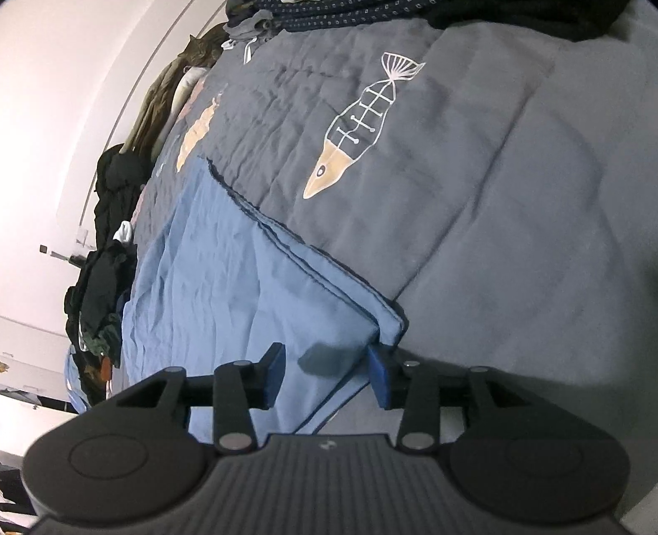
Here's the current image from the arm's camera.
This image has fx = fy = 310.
Operator: What's the camera depth reading for the surface at (506, 345) in mm? No need to be exact. Digits only.
Robot: 105
Operator: If I'm looking through this camera, how far away is the grey cover located at (477, 204) in mm? No need to be exact. Digits only.
Robot: 130
Operator: What's the depth of the surface at (545, 278) in this frame in mm? No need to be exact. Digits only.
Robot: 99
Operator: In this picture, how far from the camera is the surface at (156, 57) in mm? No need to be exact. Digits only.
Robot: 1158
Operator: Is the surface at (260, 288) less than 500 millimeters from the camera? Return a boolean.
Robot: true
Operator: What's the camera's distance to the surface at (511, 113) in mm? No need to be exact. Digits only.
Robot: 123
Operator: Compared to the surface at (379, 232), how much farther from the lens is the surface at (63, 214) in mm? No need to be exact. Digits only.
Robot: 1219
Operator: Distance, the surface at (511, 113) to the grey cover located at (477, 204) in mm? No need to be exact. Digits only.
Robot: 54
